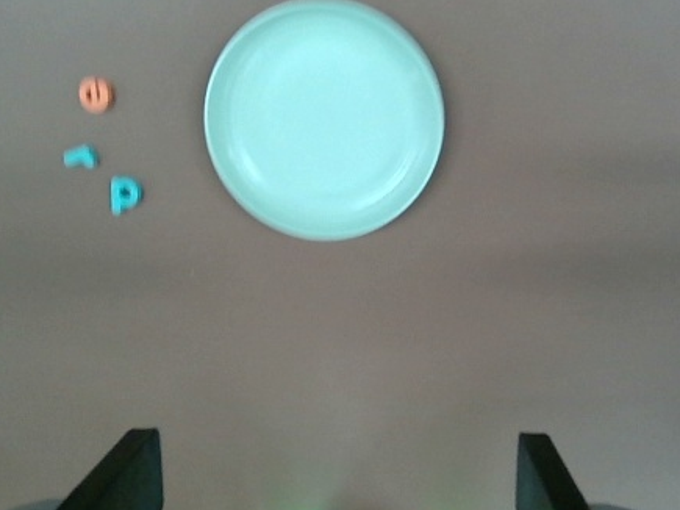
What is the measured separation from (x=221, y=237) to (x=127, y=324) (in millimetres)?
139

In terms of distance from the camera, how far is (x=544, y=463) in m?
0.128

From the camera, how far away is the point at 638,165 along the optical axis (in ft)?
1.691

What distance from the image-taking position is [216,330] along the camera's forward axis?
61.5 cm

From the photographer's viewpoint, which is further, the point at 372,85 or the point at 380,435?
the point at 380,435

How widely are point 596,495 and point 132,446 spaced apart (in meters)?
0.645

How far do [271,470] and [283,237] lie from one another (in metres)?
0.272

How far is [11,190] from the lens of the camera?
0.576 metres

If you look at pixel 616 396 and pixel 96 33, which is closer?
pixel 96 33

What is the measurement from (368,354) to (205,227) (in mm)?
201

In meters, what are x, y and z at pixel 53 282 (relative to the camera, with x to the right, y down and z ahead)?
(-0.277, 0.026, 0.610)

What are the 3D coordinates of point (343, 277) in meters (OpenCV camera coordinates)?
(0.004, 0.021, 0.581)

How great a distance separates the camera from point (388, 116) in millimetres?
514

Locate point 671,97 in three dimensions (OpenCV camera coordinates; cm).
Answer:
(28.4, -13.5, 49.1)

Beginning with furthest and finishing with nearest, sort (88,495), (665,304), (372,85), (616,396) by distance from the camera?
(616,396), (665,304), (372,85), (88,495)

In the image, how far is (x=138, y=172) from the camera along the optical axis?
55.9cm

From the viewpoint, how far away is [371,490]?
67.4 cm

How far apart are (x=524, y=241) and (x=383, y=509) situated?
0.345 m

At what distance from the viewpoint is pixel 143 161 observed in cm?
55.5

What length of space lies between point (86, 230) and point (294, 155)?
21.4 centimetres

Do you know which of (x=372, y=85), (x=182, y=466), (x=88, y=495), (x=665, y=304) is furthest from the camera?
(x=182, y=466)

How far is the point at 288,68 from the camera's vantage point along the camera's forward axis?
19.93 inches

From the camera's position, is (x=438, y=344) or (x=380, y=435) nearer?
(x=438, y=344)
